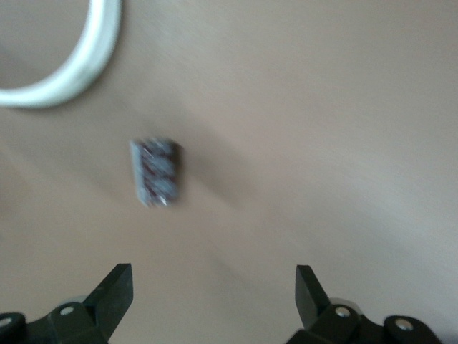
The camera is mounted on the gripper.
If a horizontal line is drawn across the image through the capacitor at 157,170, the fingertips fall below it.
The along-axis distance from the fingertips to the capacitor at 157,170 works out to 52 millimetres.
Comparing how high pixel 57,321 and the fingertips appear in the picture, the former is lower.
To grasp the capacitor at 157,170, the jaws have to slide left.
